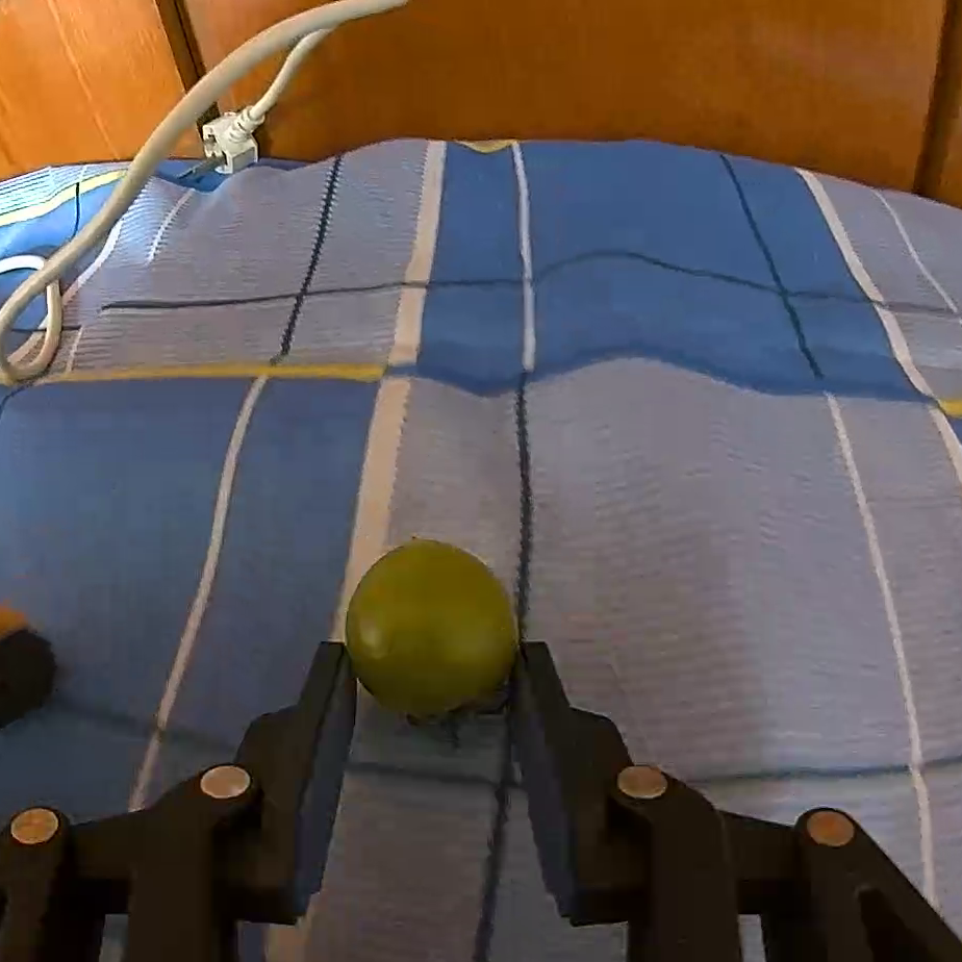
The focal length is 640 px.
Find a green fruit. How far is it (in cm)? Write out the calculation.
Location: (430, 619)
Opposite edges: (394, 549), (461, 706)
Apparent size = sqrt((461 - 394)^2 + (706 - 549)^2) = 171 px
True size: about 3.1 cm
Distance = focal length * true size / apparent size = 640 * 3.1 / 171 = 11.6 cm
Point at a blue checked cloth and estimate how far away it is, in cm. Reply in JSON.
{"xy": [887, 507], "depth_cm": 13.4}
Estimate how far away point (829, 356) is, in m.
0.167
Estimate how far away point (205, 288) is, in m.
0.226
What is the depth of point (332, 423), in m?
0.170
